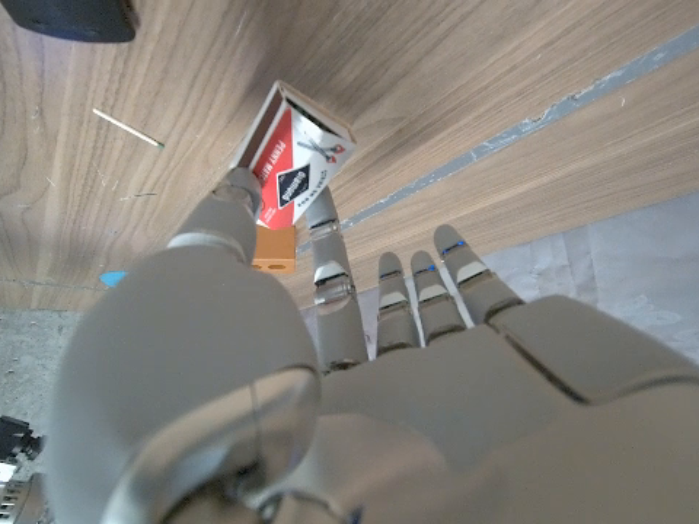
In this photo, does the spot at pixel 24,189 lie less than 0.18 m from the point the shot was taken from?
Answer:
no
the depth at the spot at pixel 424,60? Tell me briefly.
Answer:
About 0.188 m.
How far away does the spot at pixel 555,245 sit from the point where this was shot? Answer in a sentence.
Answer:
I'd say 0.454 m.
